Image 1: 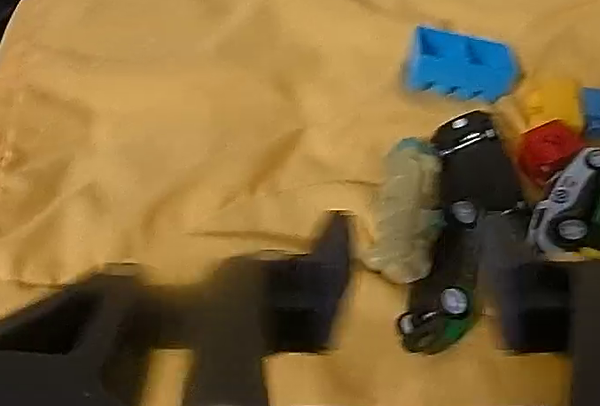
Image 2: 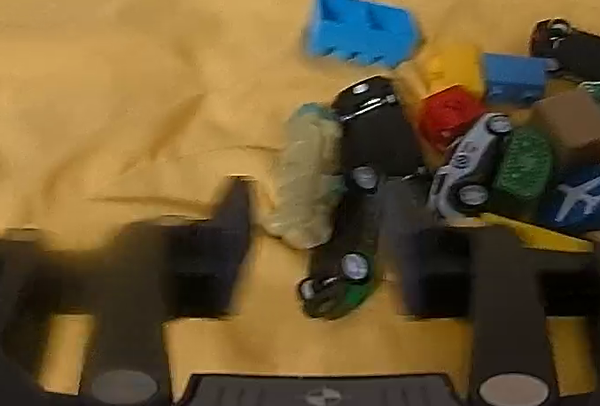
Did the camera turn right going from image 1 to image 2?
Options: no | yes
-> yes
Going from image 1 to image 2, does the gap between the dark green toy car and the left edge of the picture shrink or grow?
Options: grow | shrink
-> shrink
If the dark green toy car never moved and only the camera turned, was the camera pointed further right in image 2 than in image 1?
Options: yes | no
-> yes
